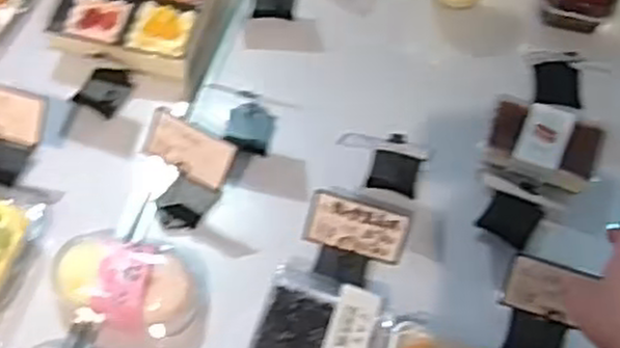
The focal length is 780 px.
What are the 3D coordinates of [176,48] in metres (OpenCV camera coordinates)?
(-0.149, -0.140, 0.849)

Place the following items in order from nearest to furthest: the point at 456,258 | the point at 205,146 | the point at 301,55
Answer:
the point at 205,146
the point at 456,258
the point at 301,55

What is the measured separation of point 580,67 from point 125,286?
556 mm

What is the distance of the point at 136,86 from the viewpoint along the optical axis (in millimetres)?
856

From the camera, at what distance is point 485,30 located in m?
0.931

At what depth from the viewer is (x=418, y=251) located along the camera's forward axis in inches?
32.16

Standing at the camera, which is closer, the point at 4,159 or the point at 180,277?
the point at 180,277

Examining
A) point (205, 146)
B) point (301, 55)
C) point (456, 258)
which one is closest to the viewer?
point (205, 146)

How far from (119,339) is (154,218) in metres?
0.138

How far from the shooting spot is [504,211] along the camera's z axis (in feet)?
2.625

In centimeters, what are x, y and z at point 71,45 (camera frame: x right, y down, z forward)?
(-26.5, -14.3, 83.8)

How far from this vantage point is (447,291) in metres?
0.793

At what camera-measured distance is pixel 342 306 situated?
2.264 feet

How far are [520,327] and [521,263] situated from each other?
0.275 feet

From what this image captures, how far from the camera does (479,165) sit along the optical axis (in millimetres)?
815

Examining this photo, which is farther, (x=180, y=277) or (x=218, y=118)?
(x=218, y=118)

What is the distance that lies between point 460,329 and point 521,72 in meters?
0.312

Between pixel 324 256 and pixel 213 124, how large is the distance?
193 mm

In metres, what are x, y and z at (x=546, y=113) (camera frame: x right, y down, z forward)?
(0.240, -0.062, 0.808)

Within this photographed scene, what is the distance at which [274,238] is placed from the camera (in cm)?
78.8

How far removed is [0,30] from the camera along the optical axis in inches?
34.97

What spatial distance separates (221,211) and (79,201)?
15.9cm
